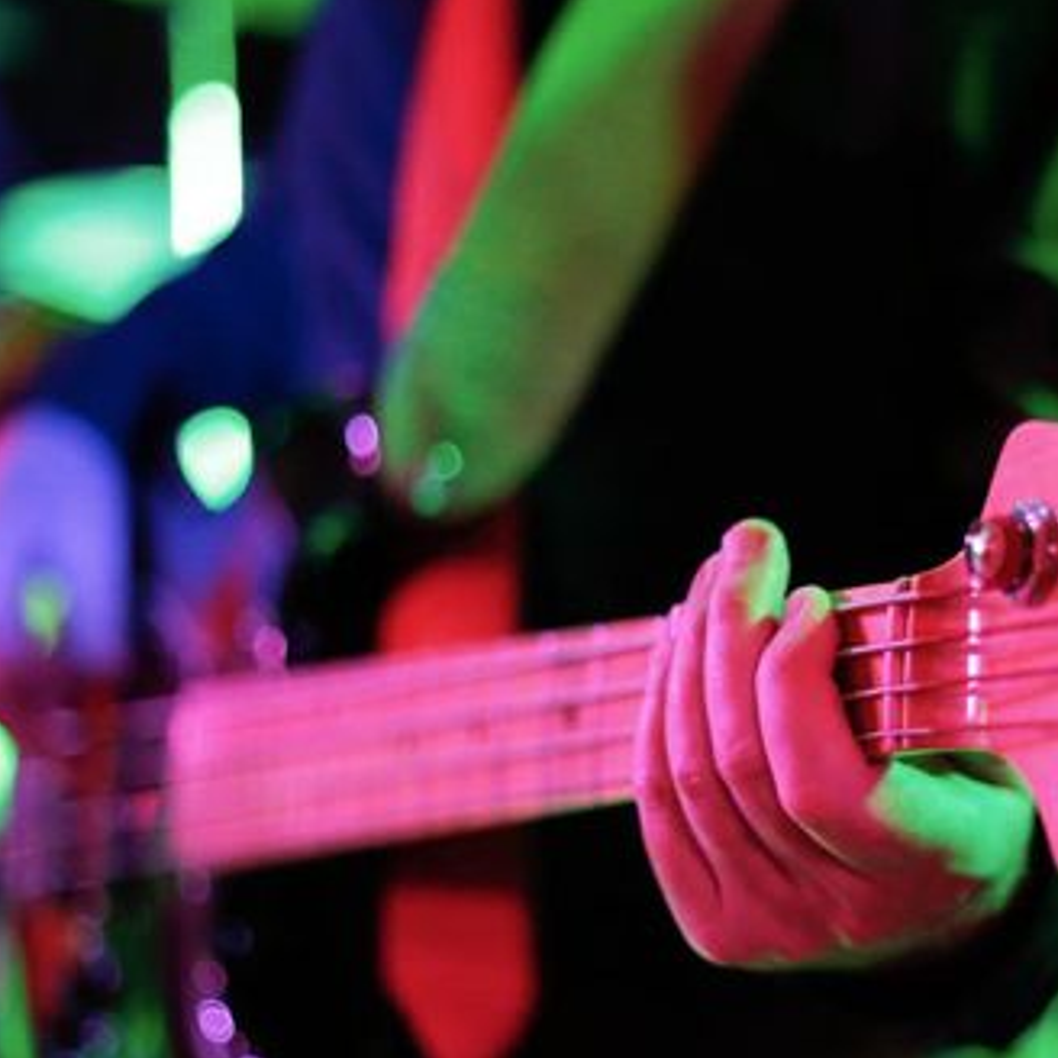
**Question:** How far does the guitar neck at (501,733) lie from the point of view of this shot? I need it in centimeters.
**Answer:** ~106.6cm

